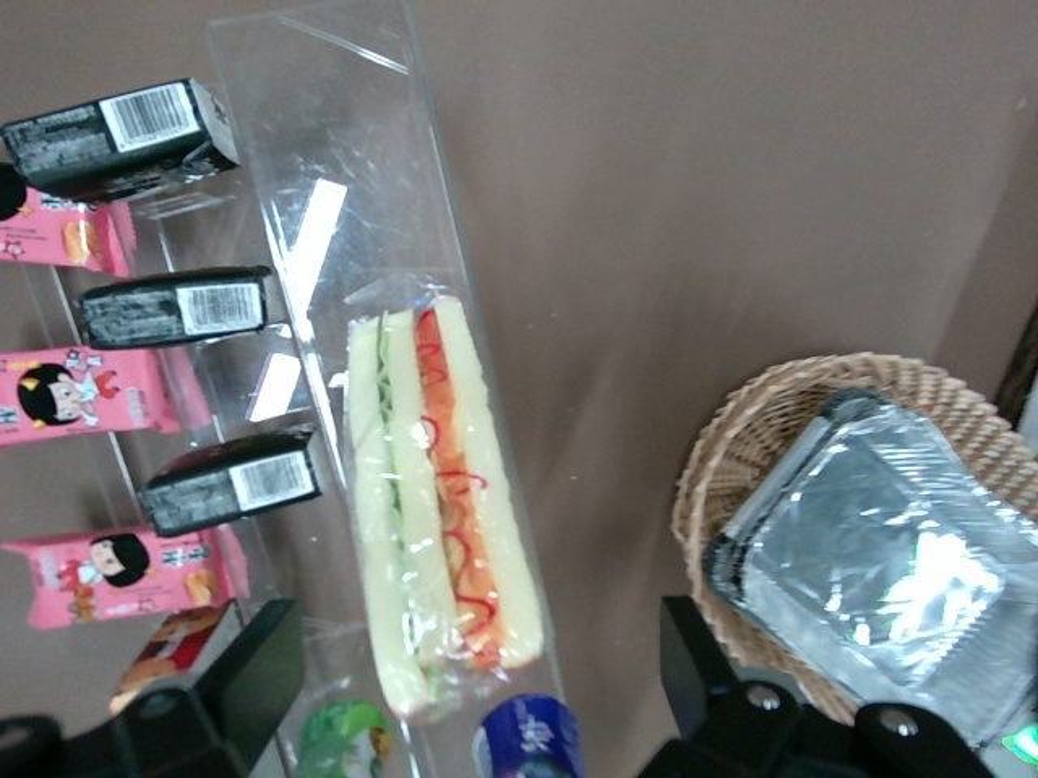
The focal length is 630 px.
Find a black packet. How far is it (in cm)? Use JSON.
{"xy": [117, 146], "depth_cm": 24.3}
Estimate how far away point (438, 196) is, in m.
0.26
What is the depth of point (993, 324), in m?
0.46
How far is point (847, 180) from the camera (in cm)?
42.7
